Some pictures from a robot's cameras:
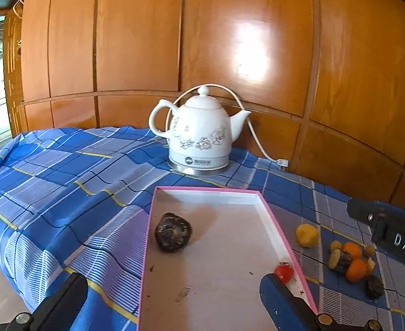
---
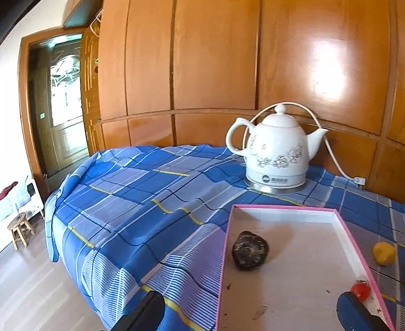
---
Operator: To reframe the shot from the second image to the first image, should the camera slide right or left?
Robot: Right
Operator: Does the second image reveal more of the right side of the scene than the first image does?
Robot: No
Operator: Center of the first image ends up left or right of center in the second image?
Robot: Right
